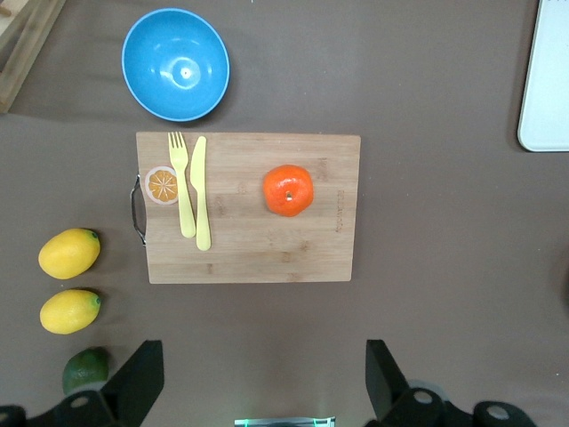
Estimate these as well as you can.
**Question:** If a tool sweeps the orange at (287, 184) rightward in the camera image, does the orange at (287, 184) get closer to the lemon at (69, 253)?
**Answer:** no

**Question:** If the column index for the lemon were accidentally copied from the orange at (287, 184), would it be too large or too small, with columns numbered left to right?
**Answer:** too large

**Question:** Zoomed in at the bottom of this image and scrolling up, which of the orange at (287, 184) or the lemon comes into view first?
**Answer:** the lemon

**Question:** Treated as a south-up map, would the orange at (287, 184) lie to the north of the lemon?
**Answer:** no

